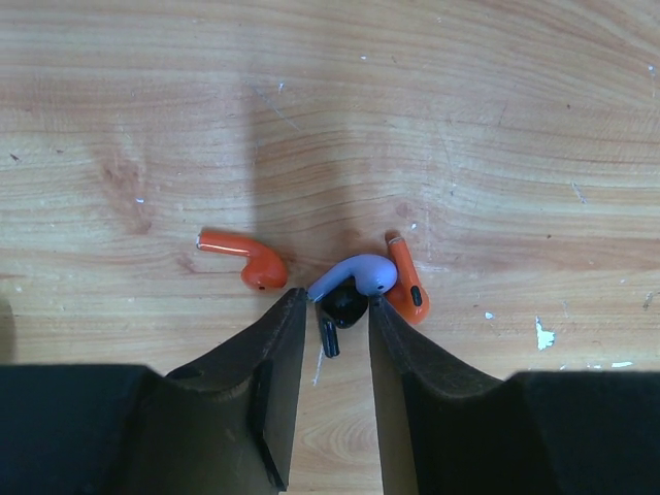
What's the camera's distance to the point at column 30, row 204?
131 mm
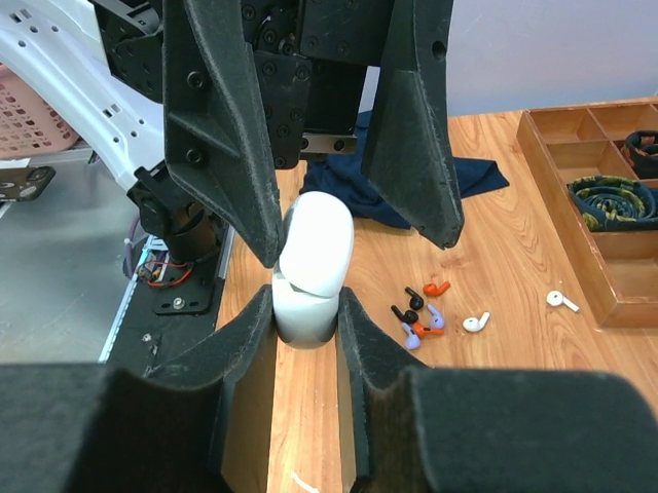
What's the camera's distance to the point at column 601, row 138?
541 mm
